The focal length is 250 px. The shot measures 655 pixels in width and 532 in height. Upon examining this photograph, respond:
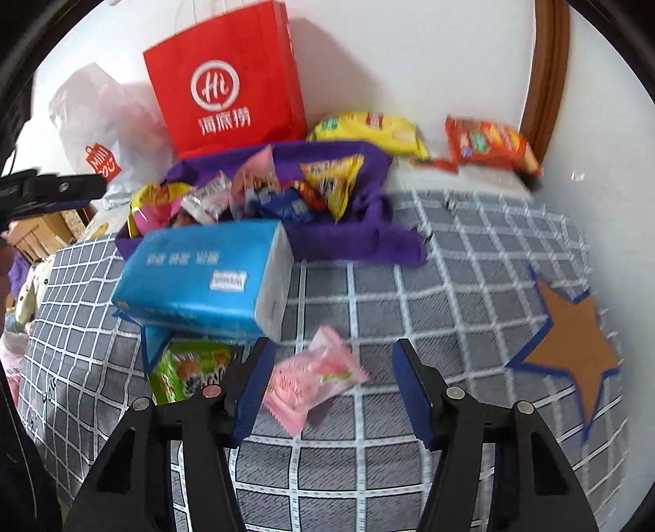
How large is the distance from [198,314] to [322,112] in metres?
0.421

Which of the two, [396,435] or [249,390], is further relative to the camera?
[396,435]

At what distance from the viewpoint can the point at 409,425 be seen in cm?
14.6

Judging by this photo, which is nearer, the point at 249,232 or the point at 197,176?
the point at 249,232

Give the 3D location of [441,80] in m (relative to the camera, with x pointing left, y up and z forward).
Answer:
(-0.200, 0.359, 0.321)

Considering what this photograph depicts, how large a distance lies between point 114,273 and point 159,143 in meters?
0.259

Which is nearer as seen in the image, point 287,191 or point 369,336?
point 369,336

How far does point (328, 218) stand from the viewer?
262mm

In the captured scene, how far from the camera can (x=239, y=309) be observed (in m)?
0.149

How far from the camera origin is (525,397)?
0.448ft

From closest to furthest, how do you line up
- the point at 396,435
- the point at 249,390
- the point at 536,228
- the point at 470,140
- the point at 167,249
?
the point at 249,390
the point at 396,435
the point at 167,249
the point at 536,228
the point at 470,140

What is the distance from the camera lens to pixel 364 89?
357 millimetres

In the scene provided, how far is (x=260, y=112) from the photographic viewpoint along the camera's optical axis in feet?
0.997

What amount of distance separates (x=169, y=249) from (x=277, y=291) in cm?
10.2

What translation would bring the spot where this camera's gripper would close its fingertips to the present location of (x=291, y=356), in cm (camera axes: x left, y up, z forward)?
(3.2, -2.3, 5.3)

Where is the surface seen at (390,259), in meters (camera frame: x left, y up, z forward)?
(-0.054, 0.017, 0.226)

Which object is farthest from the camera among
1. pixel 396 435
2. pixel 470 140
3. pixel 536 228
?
pixel 470 140

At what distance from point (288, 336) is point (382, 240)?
11.3 cm

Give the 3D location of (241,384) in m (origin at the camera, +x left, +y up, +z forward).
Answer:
(0.030, -0.035, 0.075)

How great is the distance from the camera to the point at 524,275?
20.8 cm

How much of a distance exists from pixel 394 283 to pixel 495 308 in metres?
0.097

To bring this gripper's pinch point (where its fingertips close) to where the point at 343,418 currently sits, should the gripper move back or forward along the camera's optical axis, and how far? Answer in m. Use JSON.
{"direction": "forward", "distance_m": 0.024}

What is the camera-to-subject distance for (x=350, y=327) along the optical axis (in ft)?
0.642

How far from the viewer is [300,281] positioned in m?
0.225

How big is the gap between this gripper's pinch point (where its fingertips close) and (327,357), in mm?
30

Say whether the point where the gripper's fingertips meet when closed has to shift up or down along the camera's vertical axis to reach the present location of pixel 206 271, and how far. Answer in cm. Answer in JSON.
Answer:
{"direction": "up", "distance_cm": 4.1}

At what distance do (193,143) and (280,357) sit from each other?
389 millimetres
